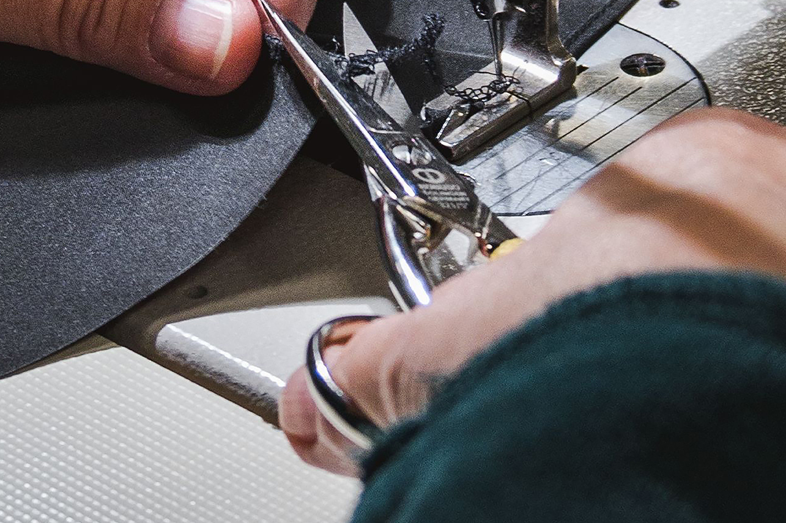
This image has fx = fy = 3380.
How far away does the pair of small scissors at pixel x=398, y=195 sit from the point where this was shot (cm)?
61.6 centimeters.
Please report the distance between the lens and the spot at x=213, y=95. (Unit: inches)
25.8 inches.
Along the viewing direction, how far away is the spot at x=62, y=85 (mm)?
661 millimeters.
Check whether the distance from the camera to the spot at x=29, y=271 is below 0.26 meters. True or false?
False.
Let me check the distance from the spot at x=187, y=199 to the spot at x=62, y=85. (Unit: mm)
39 millimeters.
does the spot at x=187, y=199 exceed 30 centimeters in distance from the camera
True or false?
True.
